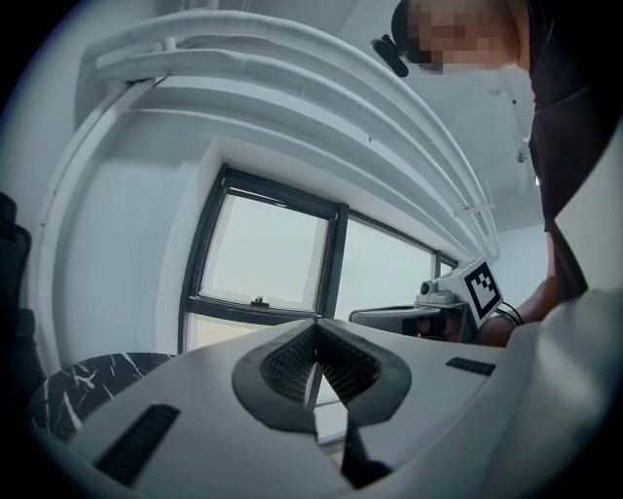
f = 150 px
(1) What is the distance between the camera and the point at 245,187?
Solution: Roughly 86.0 cm.
(2) the camera and the point at 354,227 more than 50 cm apart? (yes/no)
Solution: yes
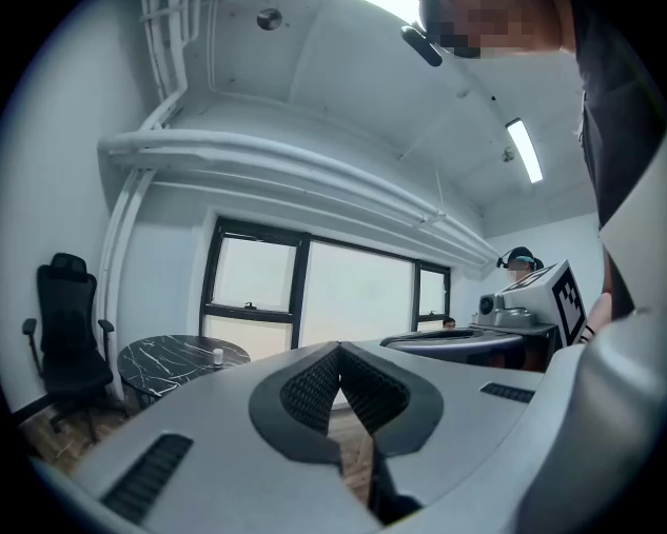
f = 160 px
(3) What is the distance between the camera and the point at 251,131?
Solution: Roughly 113.6 cm.
(4) the camera and the point at 276,154 more than 48 cm apart? (yes/no)
Solution: yes
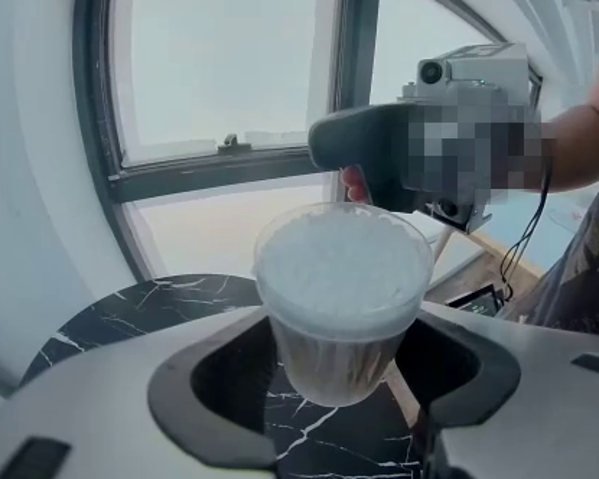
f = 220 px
(5) What is the distance between the camera and the point at 168,233?
Solution: Roughly 81.2 cm.
(6) the camera and the point at 350,32 more than 30 cm apart? (yes/no)
Solution: yes
